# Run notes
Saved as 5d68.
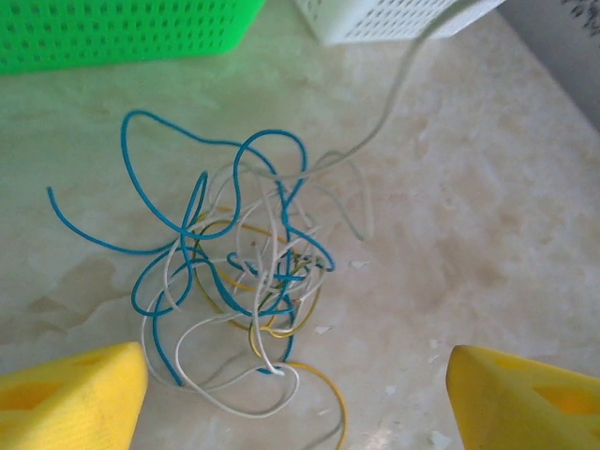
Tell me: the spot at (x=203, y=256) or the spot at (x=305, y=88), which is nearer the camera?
the spot at (x=203, y=256)
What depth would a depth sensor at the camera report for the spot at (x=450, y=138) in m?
approximately 0.340 m
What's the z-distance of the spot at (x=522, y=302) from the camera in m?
approximately 0.290 m
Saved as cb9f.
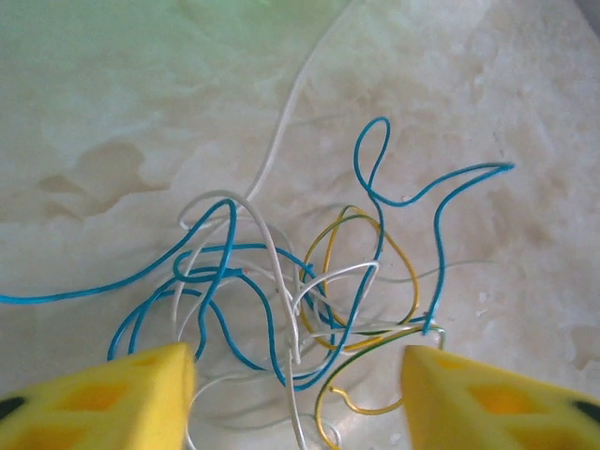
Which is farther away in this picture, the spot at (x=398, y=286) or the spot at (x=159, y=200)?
the spot at (x=398, y=286)
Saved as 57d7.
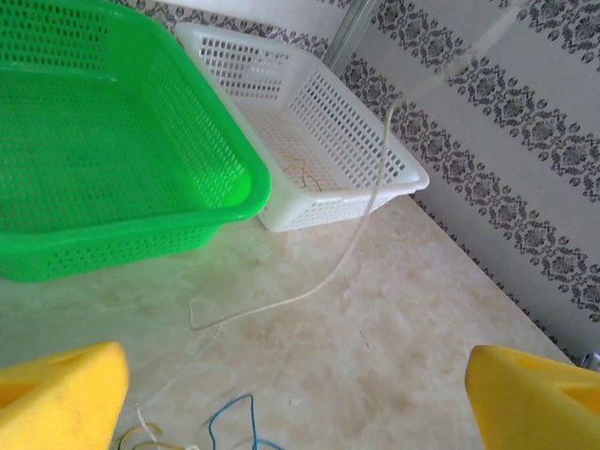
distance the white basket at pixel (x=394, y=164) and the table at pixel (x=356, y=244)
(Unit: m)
approximately 0.133 m
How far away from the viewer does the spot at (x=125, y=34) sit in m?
approximately 0.483 m
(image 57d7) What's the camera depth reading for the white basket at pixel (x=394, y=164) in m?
approximately 0.543 m
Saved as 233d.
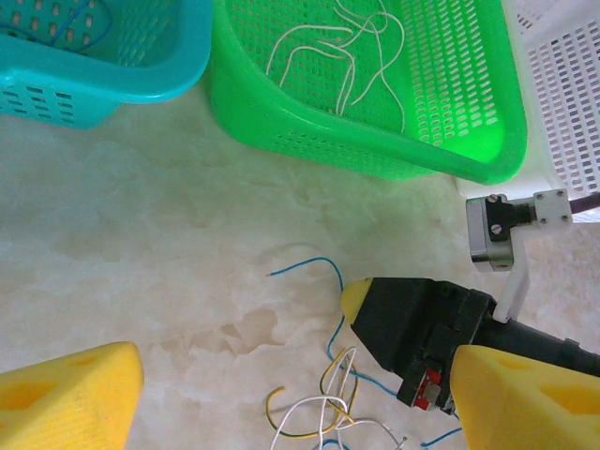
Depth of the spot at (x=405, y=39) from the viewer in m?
approximately 0.385 m
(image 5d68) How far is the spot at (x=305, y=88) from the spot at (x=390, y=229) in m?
approximately 0.129 m
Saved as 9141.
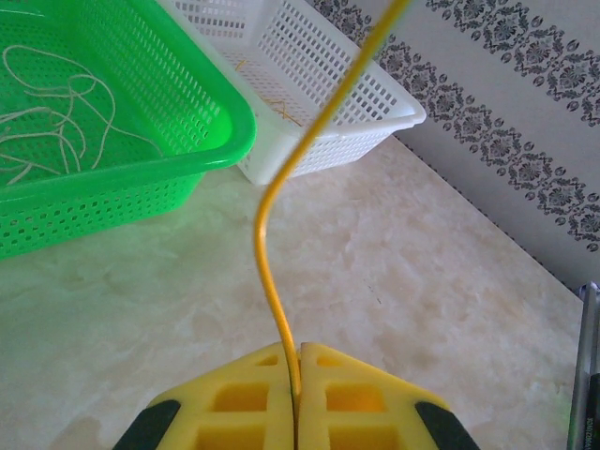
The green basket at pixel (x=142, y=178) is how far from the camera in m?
approximately 0.212 m
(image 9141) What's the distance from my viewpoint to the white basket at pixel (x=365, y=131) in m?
approximately 0.348 m
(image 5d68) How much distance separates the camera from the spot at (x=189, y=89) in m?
approximately 0.248 m
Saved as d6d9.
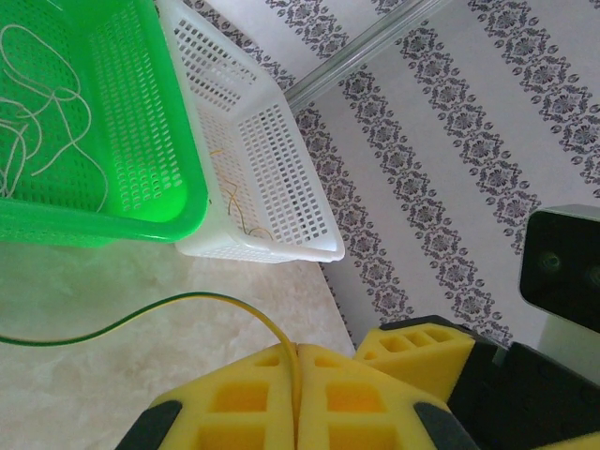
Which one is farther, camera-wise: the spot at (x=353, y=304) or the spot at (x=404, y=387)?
the spot at (x=353, y=304)
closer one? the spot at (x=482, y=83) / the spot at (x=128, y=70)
the spot at (x=128, y=70)
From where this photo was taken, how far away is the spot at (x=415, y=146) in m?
approximately 0.696 m
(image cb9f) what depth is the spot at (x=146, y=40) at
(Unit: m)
approximately 0.172 m
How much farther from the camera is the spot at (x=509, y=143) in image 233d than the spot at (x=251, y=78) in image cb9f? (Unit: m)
0.093 m
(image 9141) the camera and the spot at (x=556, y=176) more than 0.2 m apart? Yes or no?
yes
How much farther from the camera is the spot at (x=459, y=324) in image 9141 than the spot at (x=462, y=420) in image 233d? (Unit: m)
0.301 m
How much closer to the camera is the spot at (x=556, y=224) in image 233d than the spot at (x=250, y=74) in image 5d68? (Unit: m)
0.084 m
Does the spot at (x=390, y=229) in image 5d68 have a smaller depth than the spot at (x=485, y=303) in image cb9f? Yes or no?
no
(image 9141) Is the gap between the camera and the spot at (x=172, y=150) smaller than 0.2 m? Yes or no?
no
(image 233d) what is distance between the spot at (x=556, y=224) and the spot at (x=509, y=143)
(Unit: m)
approximately 0.118 m
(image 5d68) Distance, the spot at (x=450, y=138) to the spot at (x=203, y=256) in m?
approximately 0.257 m
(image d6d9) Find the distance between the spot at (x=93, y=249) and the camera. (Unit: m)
approximately 0.326 m
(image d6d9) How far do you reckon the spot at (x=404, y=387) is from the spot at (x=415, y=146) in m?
approximately 0.687 m
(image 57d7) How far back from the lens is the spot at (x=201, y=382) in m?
approximately 0.304 m
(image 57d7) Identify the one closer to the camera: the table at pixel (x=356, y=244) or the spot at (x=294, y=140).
the table at pixel (x=356, y=244)
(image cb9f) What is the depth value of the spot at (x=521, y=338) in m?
approximately 0.222 m
